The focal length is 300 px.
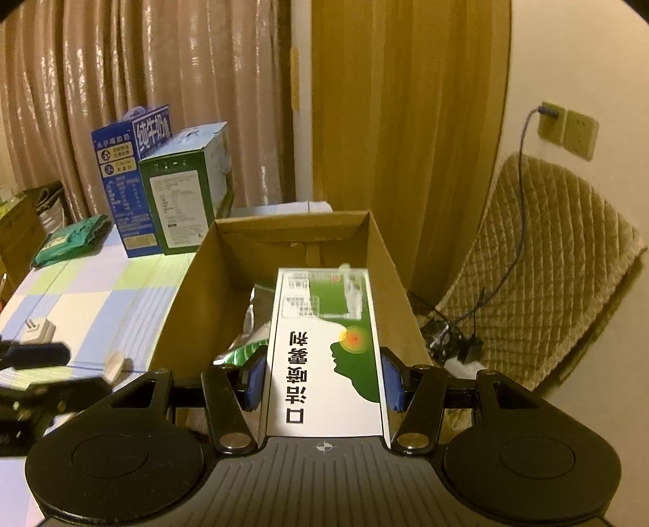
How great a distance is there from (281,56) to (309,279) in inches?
54.02

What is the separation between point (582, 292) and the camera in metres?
0.39

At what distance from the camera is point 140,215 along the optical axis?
19.24 inches

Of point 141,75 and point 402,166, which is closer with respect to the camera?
point 402,166

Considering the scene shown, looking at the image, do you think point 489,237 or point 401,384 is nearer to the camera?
point 401,384

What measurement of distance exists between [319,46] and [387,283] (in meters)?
0.52

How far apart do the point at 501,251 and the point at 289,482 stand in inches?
28.86

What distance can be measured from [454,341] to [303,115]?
76.0 centimetres

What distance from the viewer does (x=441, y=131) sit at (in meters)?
0.63

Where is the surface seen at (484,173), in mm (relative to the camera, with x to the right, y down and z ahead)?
(440, -292, 712)

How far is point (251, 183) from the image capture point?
1.43 metres

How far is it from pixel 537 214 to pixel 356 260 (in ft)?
1.39

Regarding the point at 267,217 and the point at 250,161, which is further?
the point at 250,161

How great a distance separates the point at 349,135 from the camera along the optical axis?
0.62 m

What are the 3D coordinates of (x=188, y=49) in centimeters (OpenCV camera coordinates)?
(-62.6, -106.7, 99.0)

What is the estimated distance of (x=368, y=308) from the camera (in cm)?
14.3

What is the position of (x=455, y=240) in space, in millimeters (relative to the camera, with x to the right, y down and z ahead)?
(394, -120, 843)

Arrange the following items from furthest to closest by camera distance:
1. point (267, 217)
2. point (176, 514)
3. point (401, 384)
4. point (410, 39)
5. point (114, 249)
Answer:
point (114, 249), point (410, 39), point (267, 217), point (401, 384), point (176, 514)

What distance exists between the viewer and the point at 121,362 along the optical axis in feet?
1.08

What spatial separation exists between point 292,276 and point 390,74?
602 millimetres

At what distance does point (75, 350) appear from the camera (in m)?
0.35

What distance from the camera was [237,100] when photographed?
1.19m

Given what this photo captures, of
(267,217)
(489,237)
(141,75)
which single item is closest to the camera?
(267,217)
